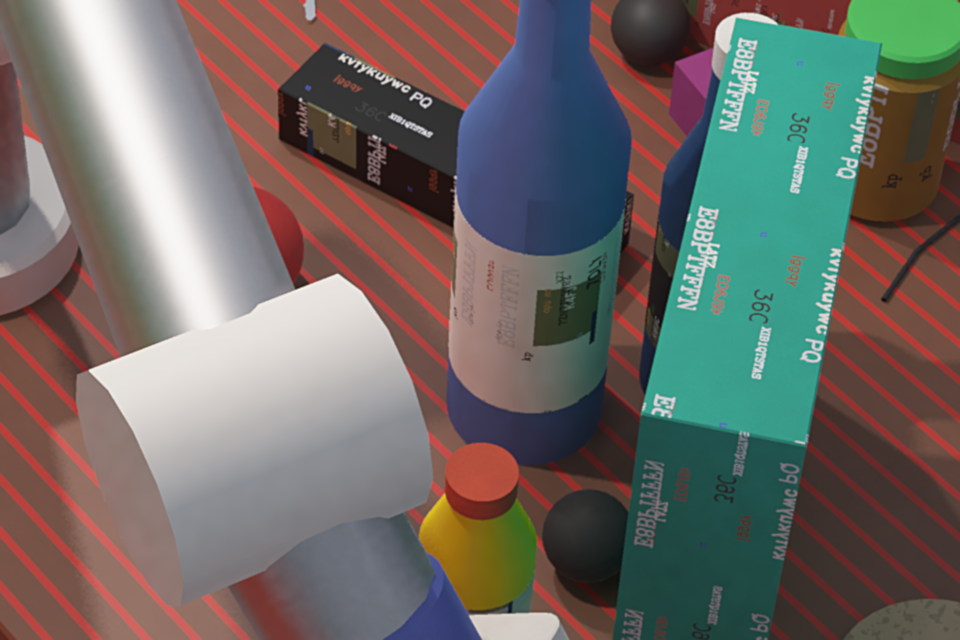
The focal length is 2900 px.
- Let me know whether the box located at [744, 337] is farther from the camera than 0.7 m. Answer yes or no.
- Yes.
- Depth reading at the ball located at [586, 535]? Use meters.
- It's roughly 1.31 m from the lens.
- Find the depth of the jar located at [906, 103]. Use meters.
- Close to 1.42 m.
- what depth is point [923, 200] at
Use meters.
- Depth: 1.49 m.
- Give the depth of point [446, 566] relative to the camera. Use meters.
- Roughly 1.20 m.
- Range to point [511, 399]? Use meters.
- Depth: 1.35 m.
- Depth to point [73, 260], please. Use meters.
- Maybe 1.45 m.
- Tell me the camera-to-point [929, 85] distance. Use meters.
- Somewhere near 1.42 m.
